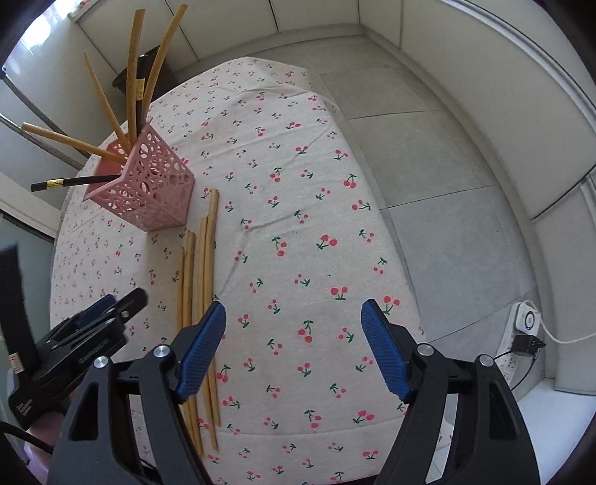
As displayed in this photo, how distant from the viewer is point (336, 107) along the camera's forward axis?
59.8 cm

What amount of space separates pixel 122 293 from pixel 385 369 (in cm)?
29.6

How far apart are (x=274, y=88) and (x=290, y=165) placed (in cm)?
15.8

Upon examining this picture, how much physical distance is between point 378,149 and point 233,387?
58.1 centimetres

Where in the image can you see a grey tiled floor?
[428, 167]

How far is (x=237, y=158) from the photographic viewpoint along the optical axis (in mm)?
251

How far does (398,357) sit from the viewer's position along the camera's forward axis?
0.231 ft

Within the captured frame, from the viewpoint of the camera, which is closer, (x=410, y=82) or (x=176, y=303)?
(x=176, y=303)

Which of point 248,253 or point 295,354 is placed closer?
point 295,354

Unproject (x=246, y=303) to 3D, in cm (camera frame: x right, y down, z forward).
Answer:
(-4.2, 5.0, 19.6)

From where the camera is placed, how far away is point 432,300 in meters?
0.397

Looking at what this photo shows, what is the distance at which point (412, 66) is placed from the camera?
1.906 feet

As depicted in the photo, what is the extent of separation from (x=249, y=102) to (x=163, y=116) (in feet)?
0.596

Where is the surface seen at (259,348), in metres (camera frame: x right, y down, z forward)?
(-0.030, 0.087, 0.182)

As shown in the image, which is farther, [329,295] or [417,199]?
[417,199]

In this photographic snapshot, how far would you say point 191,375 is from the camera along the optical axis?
0.067m

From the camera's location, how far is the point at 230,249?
21.5 cm

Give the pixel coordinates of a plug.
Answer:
(523, 328)

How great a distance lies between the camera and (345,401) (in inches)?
6.04
